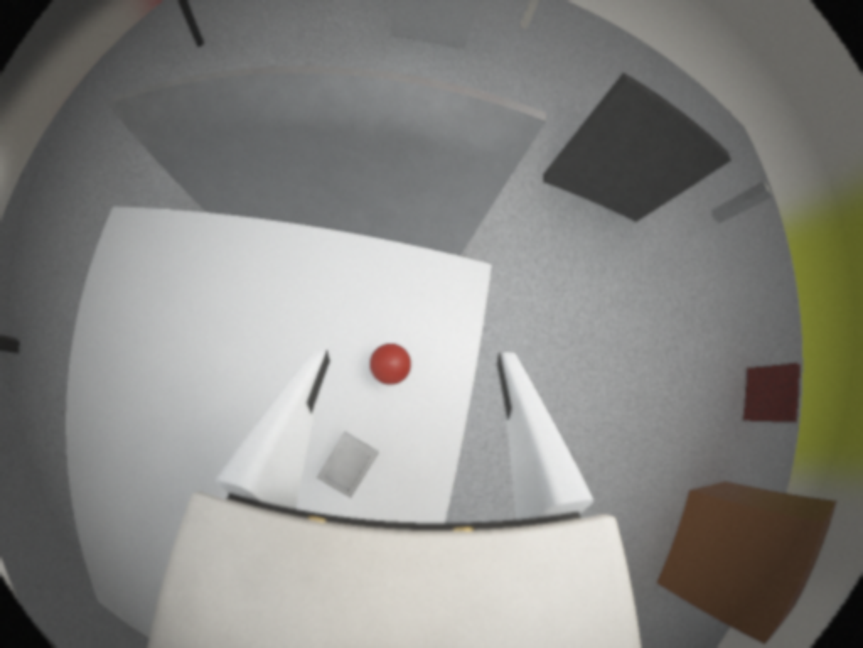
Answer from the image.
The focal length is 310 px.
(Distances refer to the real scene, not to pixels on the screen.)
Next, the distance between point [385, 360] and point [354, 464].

Around 16 cm.

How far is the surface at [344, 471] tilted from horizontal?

Around 1°.

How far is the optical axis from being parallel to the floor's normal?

Around 12°.

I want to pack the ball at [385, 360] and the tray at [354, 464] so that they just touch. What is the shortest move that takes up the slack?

Around 9 cm.

